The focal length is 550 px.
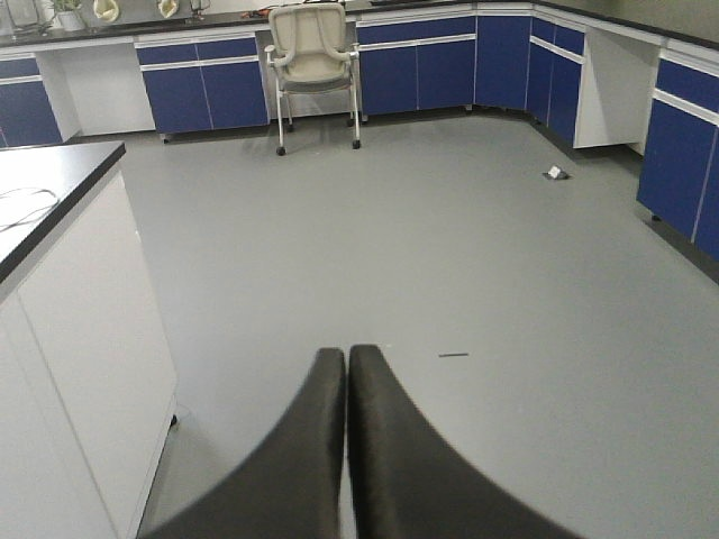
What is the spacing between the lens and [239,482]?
71 mm

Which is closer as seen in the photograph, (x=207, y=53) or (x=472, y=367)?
(x=472, y=367)

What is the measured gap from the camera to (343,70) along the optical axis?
329.8 centimetres

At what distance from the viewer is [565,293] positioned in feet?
6.236

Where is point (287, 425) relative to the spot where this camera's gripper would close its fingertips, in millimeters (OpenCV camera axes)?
(-9, -2, -34)

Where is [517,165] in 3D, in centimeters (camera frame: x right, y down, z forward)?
(91.4, -42.1, 295.6)

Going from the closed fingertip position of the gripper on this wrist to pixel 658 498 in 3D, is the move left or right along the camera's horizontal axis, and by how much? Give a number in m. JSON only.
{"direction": "right", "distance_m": 0.673}

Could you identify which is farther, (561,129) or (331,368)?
(561,129)

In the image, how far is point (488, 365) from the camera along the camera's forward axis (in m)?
1.606

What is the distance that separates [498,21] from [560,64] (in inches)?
26.53

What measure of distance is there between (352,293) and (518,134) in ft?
6.361

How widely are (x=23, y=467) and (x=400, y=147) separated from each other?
9.305 feet

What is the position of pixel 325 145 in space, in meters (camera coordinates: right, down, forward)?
(-0.129, -0.636, 3.545)

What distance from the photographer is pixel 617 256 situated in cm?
210.9

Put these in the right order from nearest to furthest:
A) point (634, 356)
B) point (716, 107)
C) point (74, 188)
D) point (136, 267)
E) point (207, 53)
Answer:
point (74, 188), point (136, 267), point (634, 356), point (716, 107), point (207, 53)

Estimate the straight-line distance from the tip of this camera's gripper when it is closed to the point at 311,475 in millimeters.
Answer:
50

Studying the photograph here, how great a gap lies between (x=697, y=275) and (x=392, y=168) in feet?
5.172

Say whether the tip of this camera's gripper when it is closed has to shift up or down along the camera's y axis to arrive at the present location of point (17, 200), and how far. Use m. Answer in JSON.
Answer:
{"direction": "up", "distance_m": 0.108}

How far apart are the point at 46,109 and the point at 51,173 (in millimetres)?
3027

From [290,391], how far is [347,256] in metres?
0.780

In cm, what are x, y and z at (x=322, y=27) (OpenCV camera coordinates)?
(-12.5, -121.8, 311.8)

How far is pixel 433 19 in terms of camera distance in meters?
3.550

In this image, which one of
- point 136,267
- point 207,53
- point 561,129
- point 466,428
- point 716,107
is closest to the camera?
point 136,267

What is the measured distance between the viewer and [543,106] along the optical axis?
327.9 cm

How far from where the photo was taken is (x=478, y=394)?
4.950 ft

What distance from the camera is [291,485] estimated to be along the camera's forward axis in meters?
0.068

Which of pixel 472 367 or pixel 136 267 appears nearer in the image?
pixel 136 267
